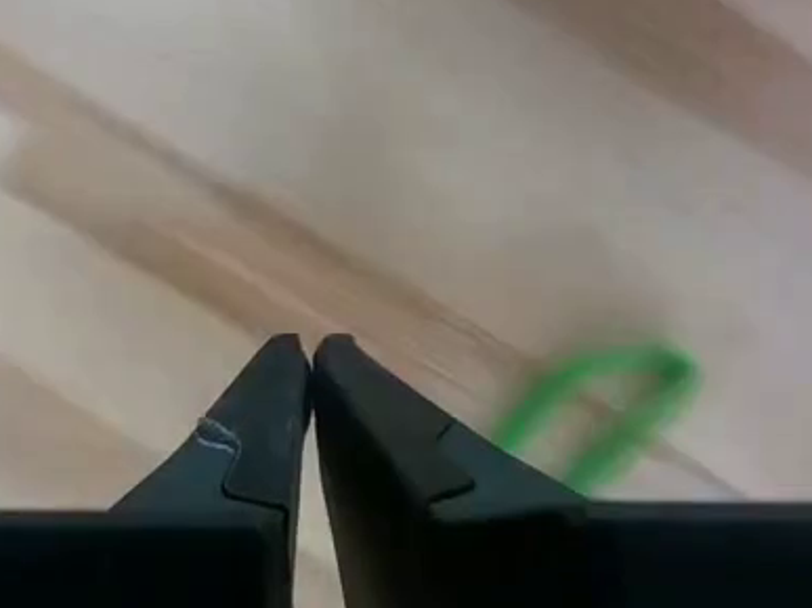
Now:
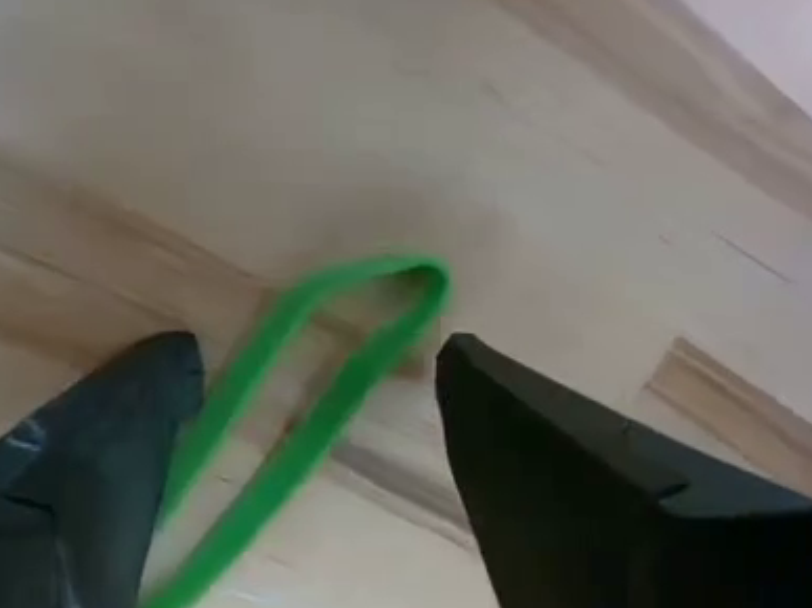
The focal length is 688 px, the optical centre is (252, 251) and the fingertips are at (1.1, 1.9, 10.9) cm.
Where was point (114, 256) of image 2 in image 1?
[417, 332]
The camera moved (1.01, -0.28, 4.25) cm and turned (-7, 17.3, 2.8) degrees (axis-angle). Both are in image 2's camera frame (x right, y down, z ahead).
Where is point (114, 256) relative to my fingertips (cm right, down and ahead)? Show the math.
In image 1: (417, 332)
Lens distortion: small
Corrected for the turn = (417, 332) rotated by (7, -17.3, -2.8) degrees = (207, 243)
Shift in x = 207 - 114 = 93 px
Pixels from centre = 207 - 252 = -45 px
Depth = (focal length · move right - pixels from centre · move ahead) / shift = (688 · 1.01 - (-45) · 4.25) / 93 = (694.88 - (-191.25)) / 93 = 886.13 / 93 = 9.5 cm
Right of the camera = (x - centre x) · depth / focal length = (114 - 252) · 9.5 / 688 = -1.9 cm
Down from the camera = (y - centre y) · depth / focal length = (256 - 251) · 9.5 / 688 = 0.1 cm
Offset = (right, down, depth) - fingertips = (-1.9, 0.1, 9.5) - (1.1, 1.9, 10.9) = (-3.0, -1.8, -1.4) cm
Between the fingers? no
